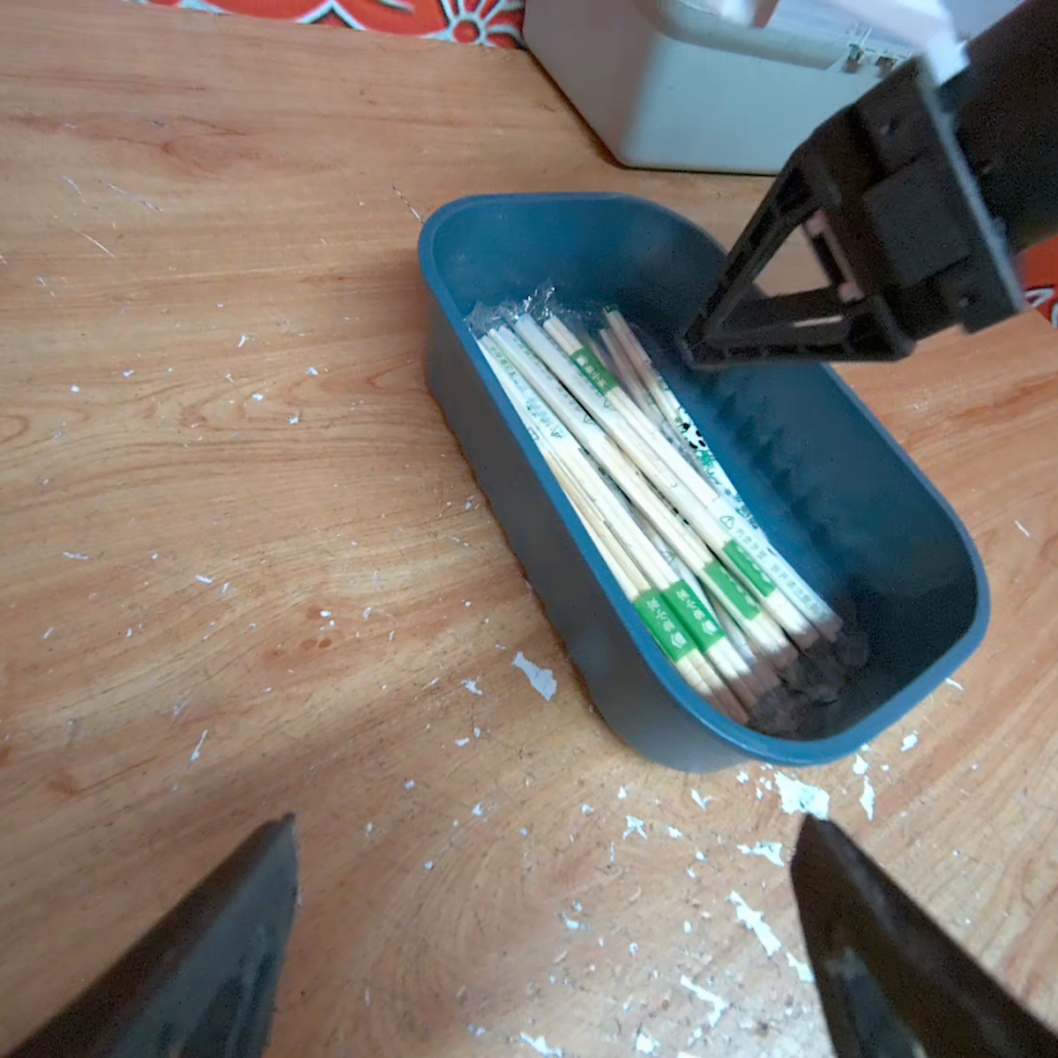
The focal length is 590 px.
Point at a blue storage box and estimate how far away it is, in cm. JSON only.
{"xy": [851, 512], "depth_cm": 27.2}
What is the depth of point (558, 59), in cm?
48.0
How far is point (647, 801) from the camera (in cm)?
20.9
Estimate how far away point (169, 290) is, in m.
0.268
